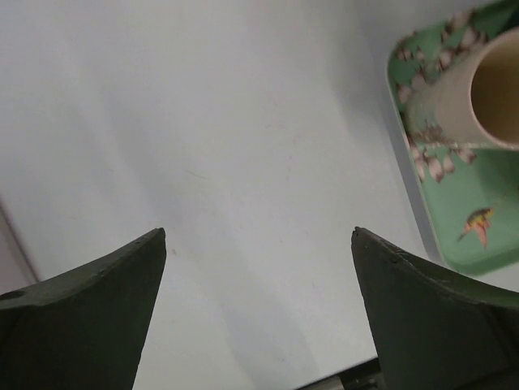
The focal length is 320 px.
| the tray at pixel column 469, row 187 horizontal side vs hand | right |
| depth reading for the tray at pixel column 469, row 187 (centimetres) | 39 |
